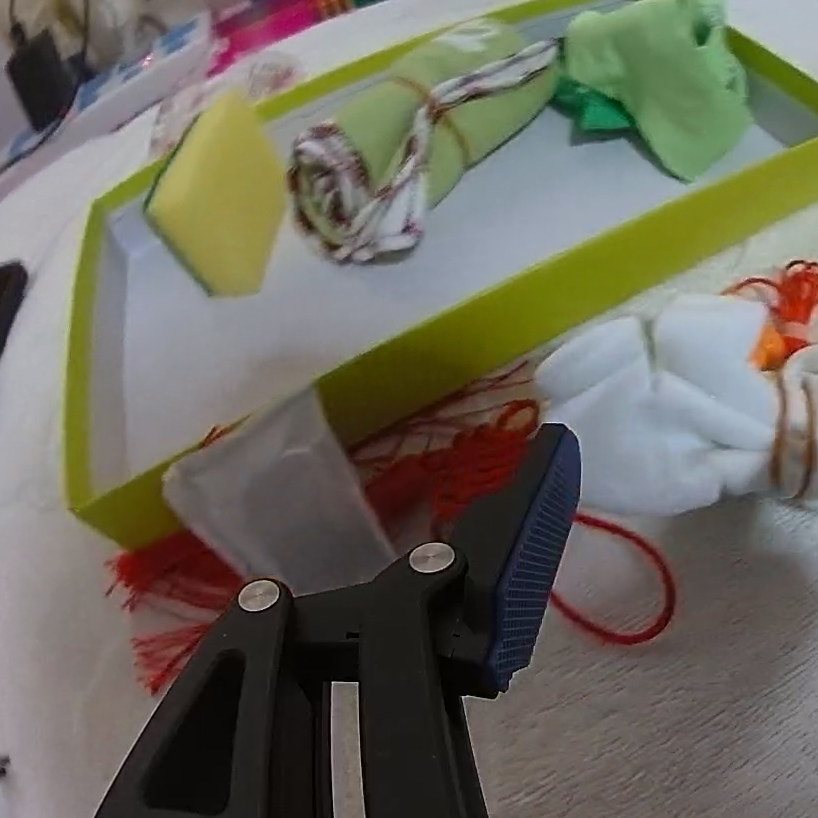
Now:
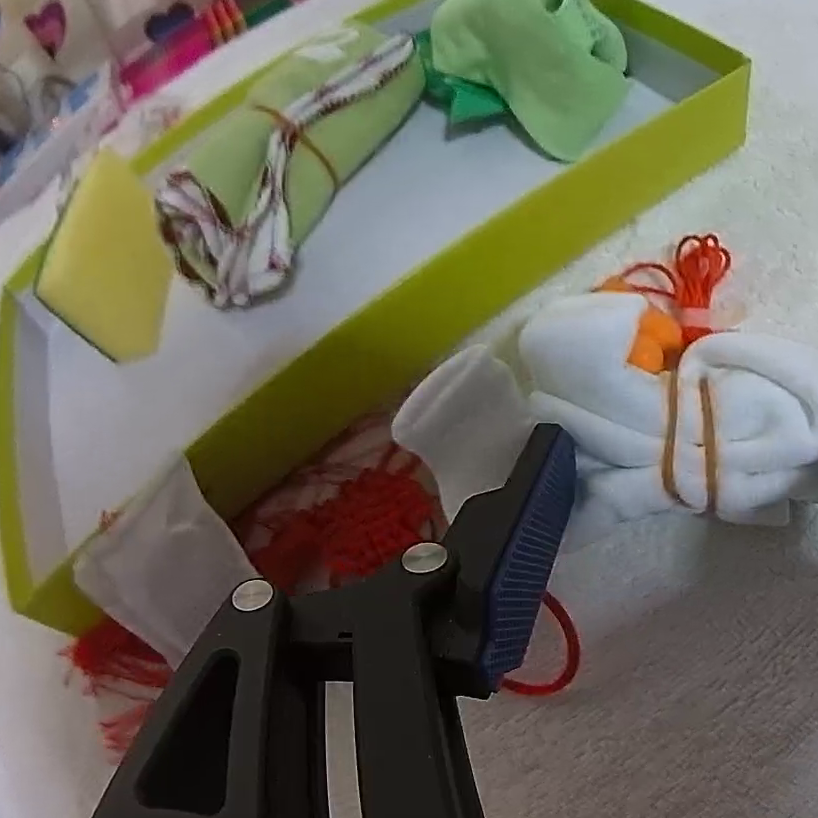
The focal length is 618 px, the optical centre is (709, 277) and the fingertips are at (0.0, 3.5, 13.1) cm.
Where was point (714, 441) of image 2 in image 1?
[815, 436]
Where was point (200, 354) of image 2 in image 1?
[307, 301]
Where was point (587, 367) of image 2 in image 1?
[713, 358]
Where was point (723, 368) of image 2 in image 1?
out of view
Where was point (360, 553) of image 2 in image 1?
[466, 500]
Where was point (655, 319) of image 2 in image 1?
[768, 327]
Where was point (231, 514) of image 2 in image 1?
[345, 448]
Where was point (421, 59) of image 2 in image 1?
[558, 66]
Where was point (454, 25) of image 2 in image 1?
[598, 41]
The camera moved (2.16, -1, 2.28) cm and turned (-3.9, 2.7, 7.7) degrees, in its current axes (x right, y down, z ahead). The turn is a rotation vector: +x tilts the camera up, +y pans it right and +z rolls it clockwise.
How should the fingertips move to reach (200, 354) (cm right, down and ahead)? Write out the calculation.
Match in image 1: (307, 301)
Lens distortion: too large to triangulate
Estimated depth ≈ 14.4 cm
Right of the camera ≈ -16.0 cm
Down from the camera ≈ 2.4 cm
Offset = (right, down, depth) - fingertips = (-16.0, 2.4, 14.4) - (0.0, 3.5, 13.1) = (-16.0, -1.1, 1.3) cm
Between the fingers? no
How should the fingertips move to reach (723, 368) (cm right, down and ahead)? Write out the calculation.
Match in image 1: out of view, so can't triangulate
Estimated depth ≈ 12.7 cm
Right of the camera = (x - centre x) · depth / focal length = (723 - 709) · 12.7 / 618 = 0.3 cm
Down from the camera = (y - centre y) · depth / focal length = (368 - 277) · 12.7 / 618 = 1.9 cm
Offset = (right, down, depth) - fingertips = (0.3, 1.9, 12.7) - (0.0, 3.5, 13.1) = (0.3, -1.6, -0.4) cm
Between the fingers? maybe
